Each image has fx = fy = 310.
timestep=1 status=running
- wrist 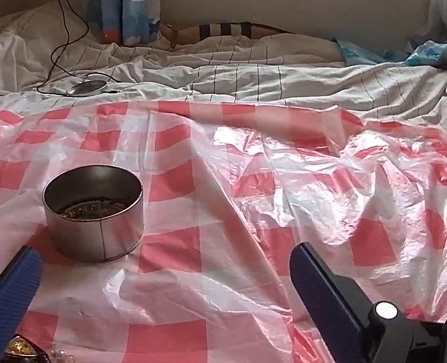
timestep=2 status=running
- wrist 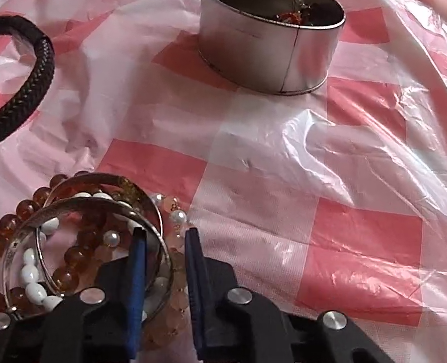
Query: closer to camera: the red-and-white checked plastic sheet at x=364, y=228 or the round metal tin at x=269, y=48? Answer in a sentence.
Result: The red-and-white checked plastic sheet is nearer.
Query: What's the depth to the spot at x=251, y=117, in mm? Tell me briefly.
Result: 165 mm, roughly.
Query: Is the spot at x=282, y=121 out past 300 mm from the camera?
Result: No
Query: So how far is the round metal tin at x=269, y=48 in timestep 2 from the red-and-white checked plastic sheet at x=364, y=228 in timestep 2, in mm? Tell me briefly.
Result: Approximately 106 mm.
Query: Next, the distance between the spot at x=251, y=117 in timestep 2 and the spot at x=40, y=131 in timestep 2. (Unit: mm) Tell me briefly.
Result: Around 123 mm.
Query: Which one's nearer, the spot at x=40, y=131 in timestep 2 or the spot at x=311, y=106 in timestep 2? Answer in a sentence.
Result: It's the spot at x=40, y=131 in timestep 2.
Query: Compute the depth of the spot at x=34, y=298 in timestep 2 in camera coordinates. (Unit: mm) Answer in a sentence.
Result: I'd say 92 mm.
